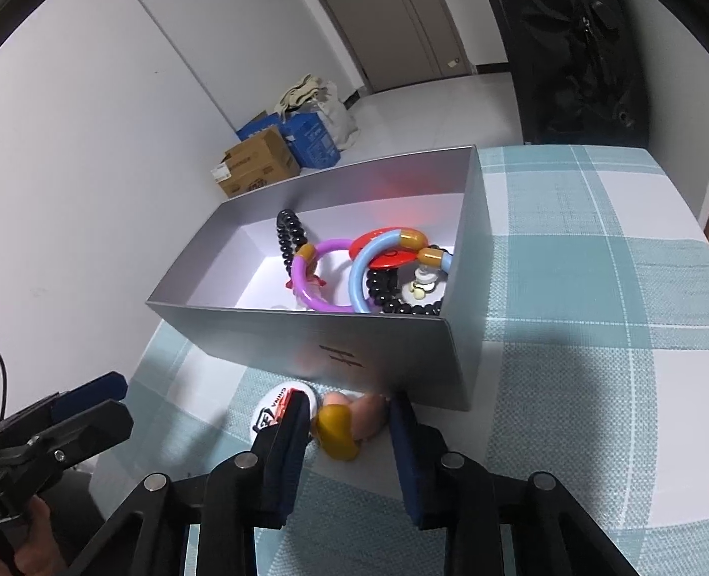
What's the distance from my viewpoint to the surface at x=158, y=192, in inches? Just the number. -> 35.8
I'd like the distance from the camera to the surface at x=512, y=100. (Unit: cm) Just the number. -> 127.2
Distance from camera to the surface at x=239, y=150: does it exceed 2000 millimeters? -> No
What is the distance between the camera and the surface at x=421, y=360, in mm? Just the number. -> 90
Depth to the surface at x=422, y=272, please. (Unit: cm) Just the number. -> 15.3
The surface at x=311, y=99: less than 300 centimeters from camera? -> Yes
